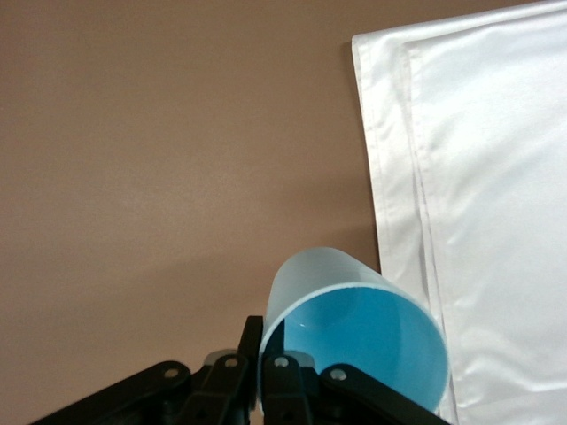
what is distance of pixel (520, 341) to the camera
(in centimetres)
roughly 33.4 centimetres

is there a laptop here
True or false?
false

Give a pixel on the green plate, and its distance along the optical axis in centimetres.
I'd need a view that shows the green plate, and this one doesn't.

